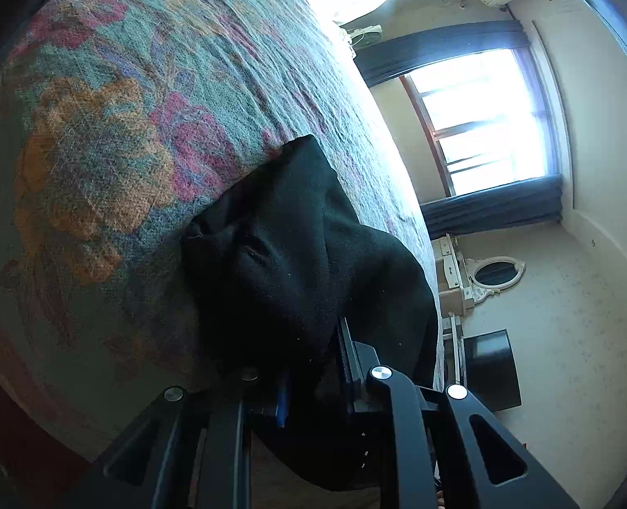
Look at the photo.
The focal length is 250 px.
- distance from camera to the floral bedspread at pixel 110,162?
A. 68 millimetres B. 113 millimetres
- A.
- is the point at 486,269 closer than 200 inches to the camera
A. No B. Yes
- B.
